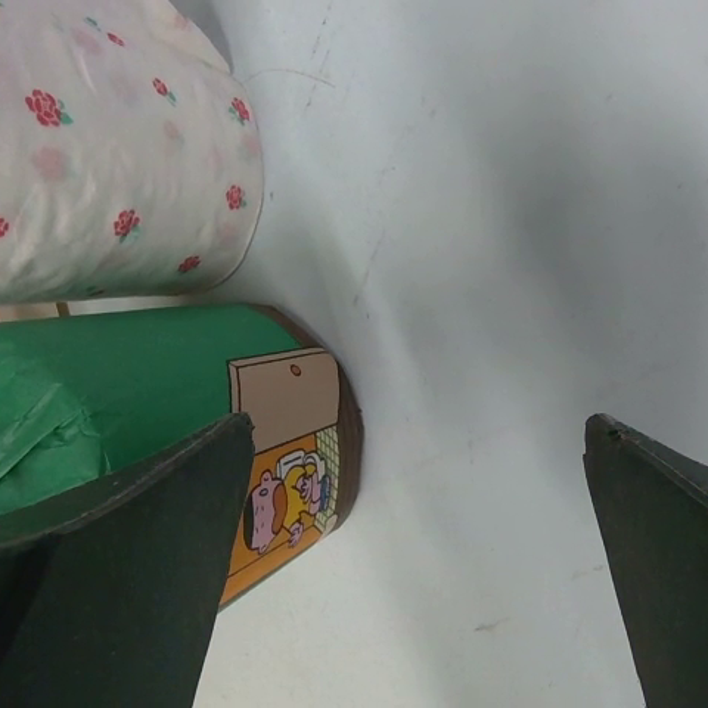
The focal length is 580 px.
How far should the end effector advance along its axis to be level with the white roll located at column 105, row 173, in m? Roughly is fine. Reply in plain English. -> Along the tool axis, the white roll located at column 105, row 173 sits beyond the tool tip by 0.07 m.
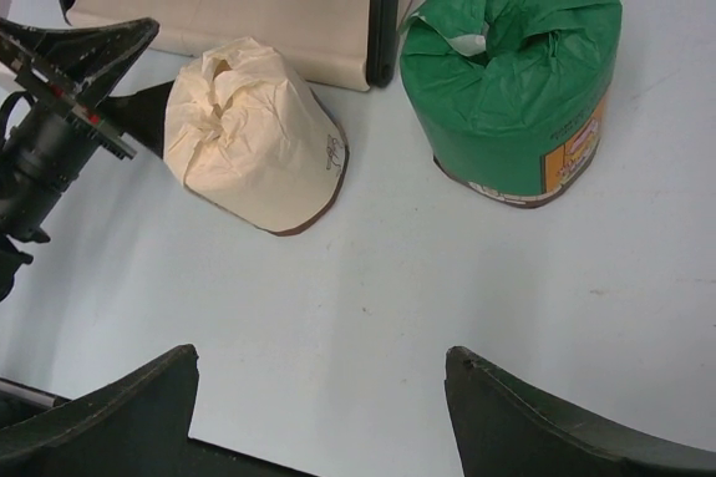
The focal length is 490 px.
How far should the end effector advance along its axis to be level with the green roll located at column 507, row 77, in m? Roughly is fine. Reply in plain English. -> Along the tool axis, the green roll located at column 507, row 77 sits beyond the tool tip by 0.16 m.
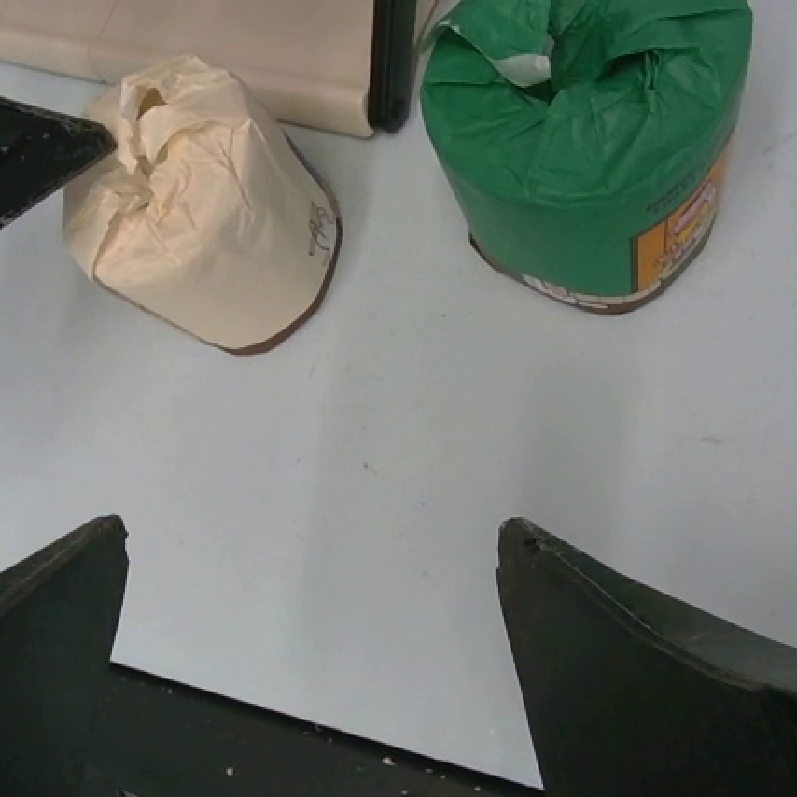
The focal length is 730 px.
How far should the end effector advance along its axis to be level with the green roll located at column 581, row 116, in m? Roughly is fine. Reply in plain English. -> Along the tool axis, the green roll located at column 581, row 116 sits beyond the tool tip by 0.16 m.
